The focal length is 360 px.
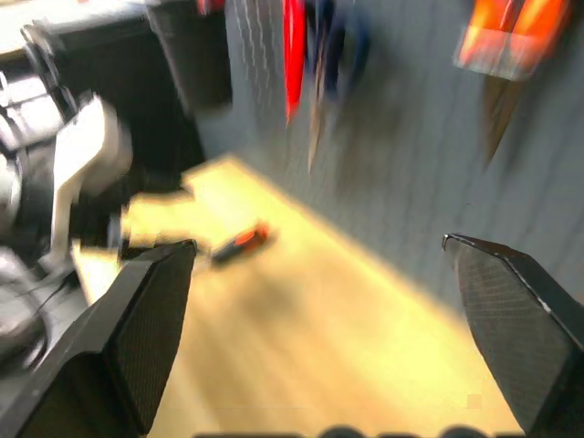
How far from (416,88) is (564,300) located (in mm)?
221

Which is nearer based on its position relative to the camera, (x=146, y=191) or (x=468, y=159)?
(x=468, y=159)

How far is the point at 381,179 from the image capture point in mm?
337

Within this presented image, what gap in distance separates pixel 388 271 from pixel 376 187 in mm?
109

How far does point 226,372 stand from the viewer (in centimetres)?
34.3

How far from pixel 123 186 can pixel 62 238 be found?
0.183ft

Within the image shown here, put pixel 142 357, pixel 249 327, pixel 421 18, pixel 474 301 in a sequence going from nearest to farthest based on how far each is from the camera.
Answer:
pixel 142 357 < pixel 474 301 < pixel 421 18 < pixel 249 327

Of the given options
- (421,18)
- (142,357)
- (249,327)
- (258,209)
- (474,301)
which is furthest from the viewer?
(258,209)

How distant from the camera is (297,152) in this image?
449mm

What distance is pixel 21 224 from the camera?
240 millimetres

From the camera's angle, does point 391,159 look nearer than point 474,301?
No

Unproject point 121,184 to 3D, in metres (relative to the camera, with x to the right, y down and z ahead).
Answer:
(-0.126, -0.027, 0.270)

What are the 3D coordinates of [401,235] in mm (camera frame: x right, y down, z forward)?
(112, 15, 356)

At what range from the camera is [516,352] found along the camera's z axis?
74 millimetres

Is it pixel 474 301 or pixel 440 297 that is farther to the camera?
pixel 440 297

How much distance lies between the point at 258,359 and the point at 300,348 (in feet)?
0.139

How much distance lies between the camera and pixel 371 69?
281 mm

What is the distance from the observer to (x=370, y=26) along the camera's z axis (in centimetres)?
26.2

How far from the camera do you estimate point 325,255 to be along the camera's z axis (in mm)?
438

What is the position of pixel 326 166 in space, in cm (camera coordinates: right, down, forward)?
(4.2, -6.1, 40.7)

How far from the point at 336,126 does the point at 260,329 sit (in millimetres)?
221

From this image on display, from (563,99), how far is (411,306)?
0.777ft

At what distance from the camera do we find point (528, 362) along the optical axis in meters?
0.070
